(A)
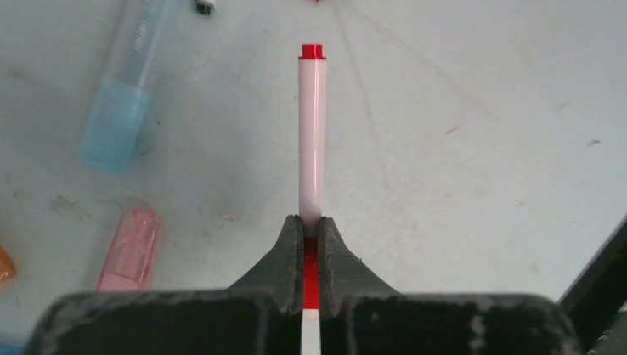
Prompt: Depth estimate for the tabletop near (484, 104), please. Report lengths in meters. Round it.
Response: 0.20 meters

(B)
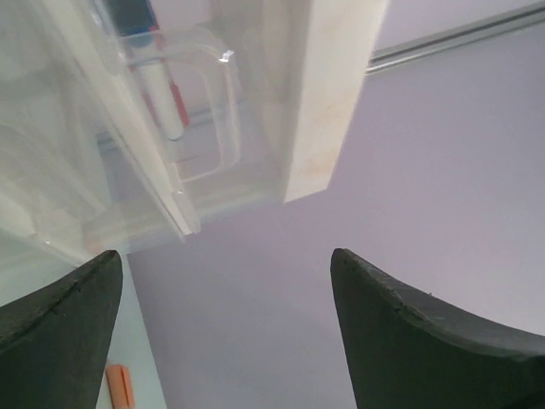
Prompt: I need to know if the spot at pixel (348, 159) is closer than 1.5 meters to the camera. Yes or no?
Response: yes

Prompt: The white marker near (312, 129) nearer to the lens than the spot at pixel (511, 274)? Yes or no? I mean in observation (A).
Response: yes

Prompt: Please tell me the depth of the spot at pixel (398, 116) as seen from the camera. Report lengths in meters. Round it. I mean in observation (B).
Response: 0.78 meters

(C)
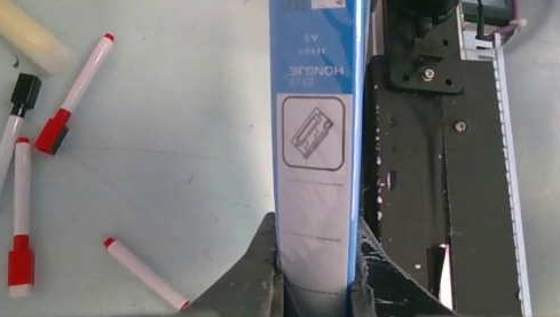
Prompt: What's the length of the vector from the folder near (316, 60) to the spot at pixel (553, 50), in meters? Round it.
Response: 0.47 meters

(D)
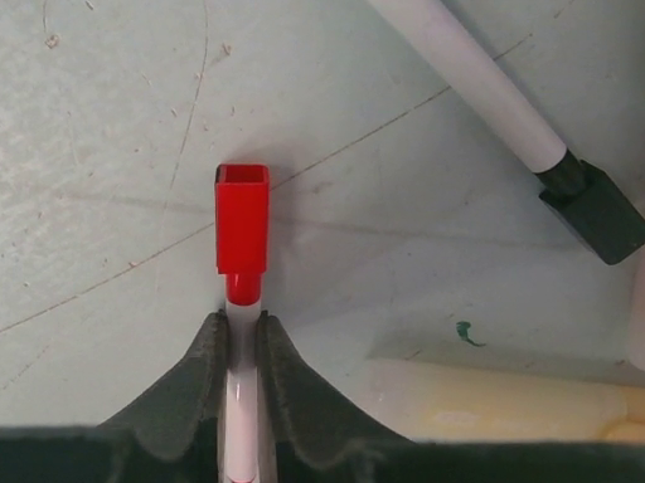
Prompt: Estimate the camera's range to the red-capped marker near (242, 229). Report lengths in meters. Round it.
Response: 0.12 meters

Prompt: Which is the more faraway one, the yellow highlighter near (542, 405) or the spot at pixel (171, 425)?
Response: the yellow highlighter near (542, 405)

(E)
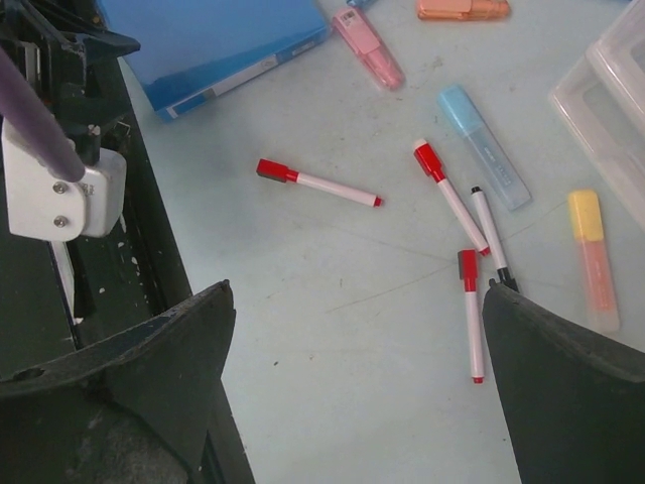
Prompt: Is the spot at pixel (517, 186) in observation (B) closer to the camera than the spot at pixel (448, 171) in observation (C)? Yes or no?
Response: no

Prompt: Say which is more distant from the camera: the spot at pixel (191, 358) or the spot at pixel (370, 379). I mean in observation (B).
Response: the spot at pixel (191, 358)

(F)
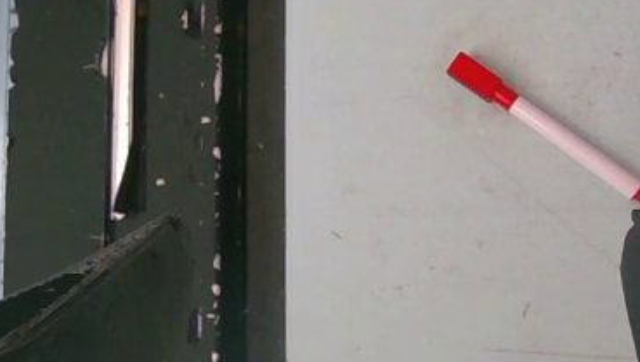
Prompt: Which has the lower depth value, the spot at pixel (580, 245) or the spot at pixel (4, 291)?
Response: the spot at pixel (580, 245)

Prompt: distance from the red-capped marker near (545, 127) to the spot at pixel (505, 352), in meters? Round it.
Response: 0.10 meters

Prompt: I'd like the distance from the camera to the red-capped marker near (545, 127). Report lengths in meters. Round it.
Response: 0.33 meters

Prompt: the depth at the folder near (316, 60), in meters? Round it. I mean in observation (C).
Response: 0.09 meters

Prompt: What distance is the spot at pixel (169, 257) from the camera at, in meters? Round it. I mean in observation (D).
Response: 0.14 meters

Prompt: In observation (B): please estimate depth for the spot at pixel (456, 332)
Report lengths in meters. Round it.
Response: 0.08 meters

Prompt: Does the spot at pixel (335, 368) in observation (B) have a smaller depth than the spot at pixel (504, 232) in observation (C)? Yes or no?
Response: no

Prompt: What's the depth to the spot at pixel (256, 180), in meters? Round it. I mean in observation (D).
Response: 0.12 meters

